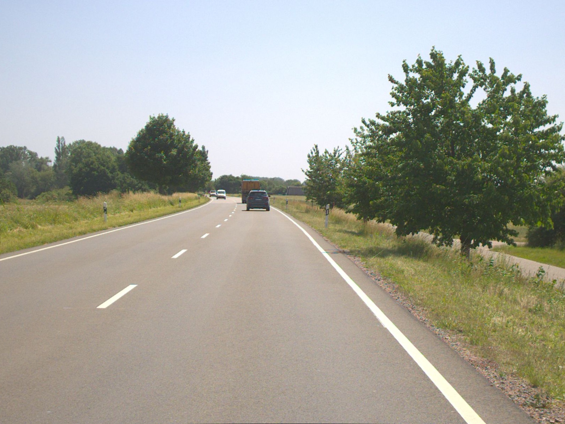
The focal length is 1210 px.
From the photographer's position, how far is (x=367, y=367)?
34.7ft

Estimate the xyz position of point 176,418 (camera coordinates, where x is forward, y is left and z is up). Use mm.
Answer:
(8150, 714, -1383)

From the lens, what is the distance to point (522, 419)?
806 cm

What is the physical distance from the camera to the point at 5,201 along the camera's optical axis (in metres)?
40.9

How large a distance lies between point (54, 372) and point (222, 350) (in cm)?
197

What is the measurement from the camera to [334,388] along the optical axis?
30.8ft

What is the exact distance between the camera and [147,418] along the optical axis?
8.15m

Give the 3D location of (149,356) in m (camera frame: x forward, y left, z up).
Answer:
(11.07, 1.21, -1.31)

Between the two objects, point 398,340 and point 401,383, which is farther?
point 398,340

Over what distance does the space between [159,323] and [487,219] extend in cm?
1908

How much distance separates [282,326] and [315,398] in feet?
15.4

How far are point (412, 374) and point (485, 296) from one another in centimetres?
957

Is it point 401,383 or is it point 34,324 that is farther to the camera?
point 34,324

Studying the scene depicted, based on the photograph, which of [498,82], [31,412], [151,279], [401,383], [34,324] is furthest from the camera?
[498,82]

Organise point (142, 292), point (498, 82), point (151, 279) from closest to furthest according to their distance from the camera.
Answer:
point (142, 292) → point (151, 279) → point (498, 82)

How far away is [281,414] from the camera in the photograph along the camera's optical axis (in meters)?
8.25

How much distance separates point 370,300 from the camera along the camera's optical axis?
665 inches

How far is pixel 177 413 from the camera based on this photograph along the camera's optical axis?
27.4 ft

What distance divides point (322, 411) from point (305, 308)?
284 inches

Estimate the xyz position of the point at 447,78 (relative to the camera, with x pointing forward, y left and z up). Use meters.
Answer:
(31.76, -4.33, 3.48)

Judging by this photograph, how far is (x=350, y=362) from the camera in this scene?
10.8 metres

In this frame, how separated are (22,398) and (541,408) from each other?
12.3ft

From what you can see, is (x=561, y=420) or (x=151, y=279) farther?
(x=151, y=279)
